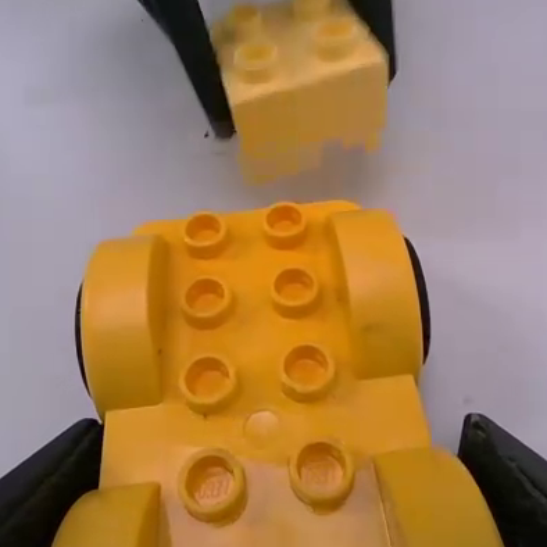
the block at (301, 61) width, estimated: 3.3 cm
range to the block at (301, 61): 11.3 cm
